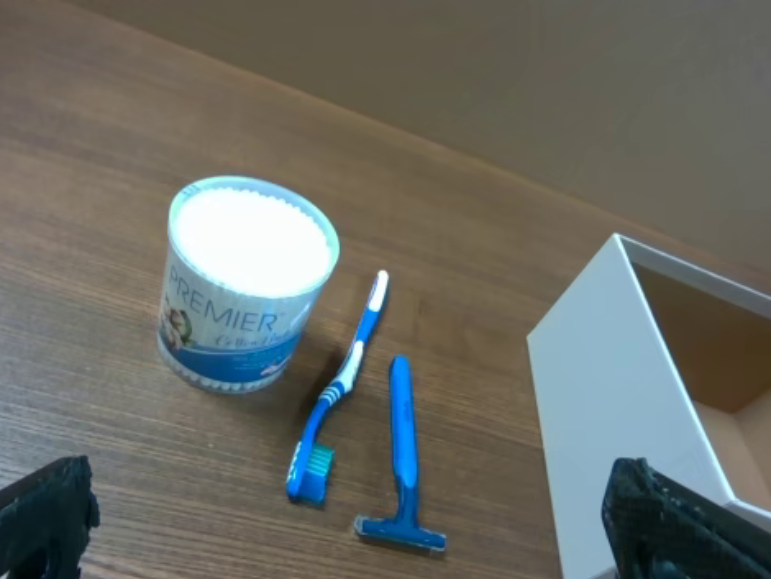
Q: From which side should air be blown at the container seen at x=228, y=328 to move it away from the photo's middle, left or right?
A) right
B) left
A: A
Q: If the photo were rotated 360 degrees, which side would the container seen at x=228, y=328 end up on, right or left?
A) left
B) right
A: A
